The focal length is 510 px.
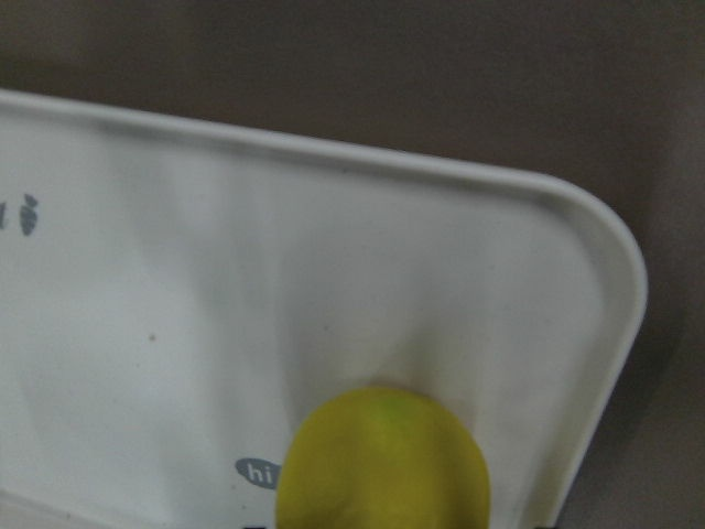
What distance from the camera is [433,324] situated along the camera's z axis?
0.522ft

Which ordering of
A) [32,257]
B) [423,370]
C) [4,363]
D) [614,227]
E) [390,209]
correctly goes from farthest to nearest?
[4,363]
[32,257]
[423,370]
[390,209]
[614,227]

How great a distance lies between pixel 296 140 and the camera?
0.136 m

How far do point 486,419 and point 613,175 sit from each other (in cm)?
8.7

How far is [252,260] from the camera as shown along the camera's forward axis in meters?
0.165

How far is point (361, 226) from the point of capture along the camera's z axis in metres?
0.151

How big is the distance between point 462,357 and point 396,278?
0.111ft

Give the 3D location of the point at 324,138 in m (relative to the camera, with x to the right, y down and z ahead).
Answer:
(-0.008, -0.035, 0.144)

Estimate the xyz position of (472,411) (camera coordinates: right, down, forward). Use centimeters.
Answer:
(3.9, 5.0, 17.0)

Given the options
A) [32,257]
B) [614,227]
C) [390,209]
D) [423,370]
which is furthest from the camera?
[32,257]

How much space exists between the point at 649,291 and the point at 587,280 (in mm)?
17

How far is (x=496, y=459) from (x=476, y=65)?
0.128 metres

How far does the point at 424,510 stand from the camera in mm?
127

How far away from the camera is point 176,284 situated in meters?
0.177

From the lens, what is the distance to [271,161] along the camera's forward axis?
0.489 feet

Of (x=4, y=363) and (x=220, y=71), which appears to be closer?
(x=220, y=71)

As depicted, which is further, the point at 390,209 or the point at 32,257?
the point at 32,257

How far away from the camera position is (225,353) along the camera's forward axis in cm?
18.5

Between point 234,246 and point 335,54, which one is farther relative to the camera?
point 234,246

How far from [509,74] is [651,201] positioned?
0.161ft

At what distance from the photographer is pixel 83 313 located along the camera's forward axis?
0.636ft

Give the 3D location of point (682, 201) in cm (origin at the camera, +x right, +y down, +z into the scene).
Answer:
(8.3, -1.6, 12.9)

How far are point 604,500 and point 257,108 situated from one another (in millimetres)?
173
